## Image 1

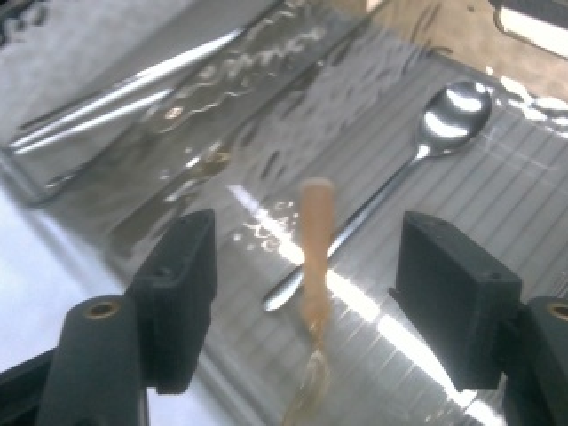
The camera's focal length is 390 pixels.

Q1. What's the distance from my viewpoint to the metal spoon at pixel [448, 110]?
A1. 23.0 cm

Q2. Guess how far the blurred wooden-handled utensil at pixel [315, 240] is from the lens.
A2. 21.9 cm

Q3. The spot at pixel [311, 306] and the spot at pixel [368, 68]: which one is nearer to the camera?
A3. The spot at pixel [311, 306]

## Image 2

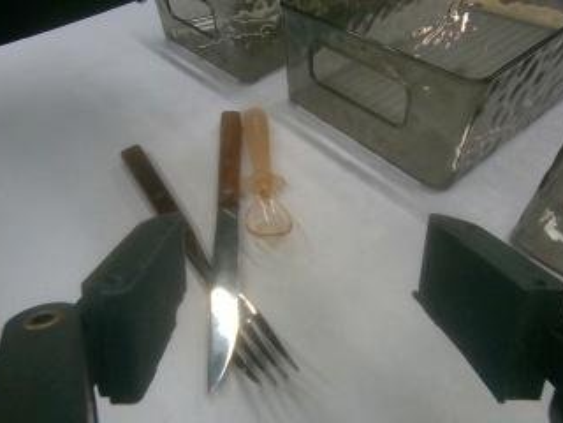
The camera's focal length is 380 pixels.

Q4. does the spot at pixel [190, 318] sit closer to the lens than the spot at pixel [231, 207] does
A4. Yes

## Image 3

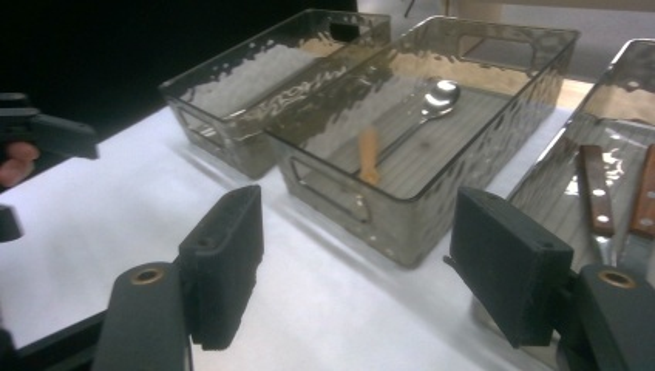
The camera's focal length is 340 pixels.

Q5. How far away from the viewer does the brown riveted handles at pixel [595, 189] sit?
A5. 25.1 cm

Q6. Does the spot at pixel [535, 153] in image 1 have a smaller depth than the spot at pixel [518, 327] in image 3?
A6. No

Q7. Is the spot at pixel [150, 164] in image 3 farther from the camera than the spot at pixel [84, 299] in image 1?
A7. Yes

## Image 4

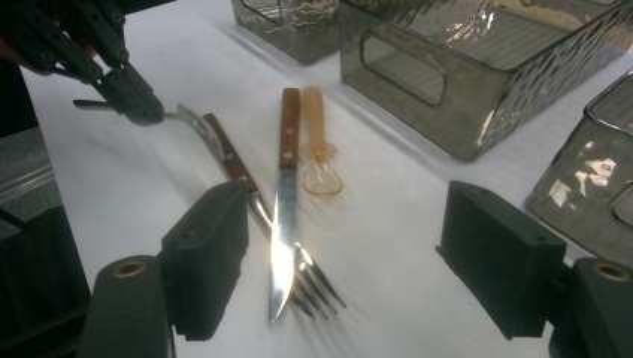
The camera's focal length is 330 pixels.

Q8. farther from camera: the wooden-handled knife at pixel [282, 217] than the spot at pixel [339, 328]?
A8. Yes

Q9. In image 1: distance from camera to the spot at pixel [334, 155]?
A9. 25.1 cm

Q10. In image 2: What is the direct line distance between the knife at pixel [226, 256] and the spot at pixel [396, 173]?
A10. 12.5 cm

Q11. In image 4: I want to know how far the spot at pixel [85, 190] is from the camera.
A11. 24.1 cm

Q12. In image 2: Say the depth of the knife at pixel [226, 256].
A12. 21.1 cm

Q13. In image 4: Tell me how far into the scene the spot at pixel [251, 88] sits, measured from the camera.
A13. 31.6 cm

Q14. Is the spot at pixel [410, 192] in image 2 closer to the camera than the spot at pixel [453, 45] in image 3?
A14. Yes

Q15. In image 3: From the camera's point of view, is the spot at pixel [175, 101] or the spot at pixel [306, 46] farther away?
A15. The spot at pixel [306, 46]

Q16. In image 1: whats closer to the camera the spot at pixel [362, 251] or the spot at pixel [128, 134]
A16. The spot at pixel [128, 134]

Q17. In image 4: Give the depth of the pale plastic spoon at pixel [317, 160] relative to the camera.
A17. 24.1 cm

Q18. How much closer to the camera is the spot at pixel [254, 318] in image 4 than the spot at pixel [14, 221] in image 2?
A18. 7.1 cm

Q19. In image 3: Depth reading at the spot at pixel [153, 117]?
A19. 51.0 cm

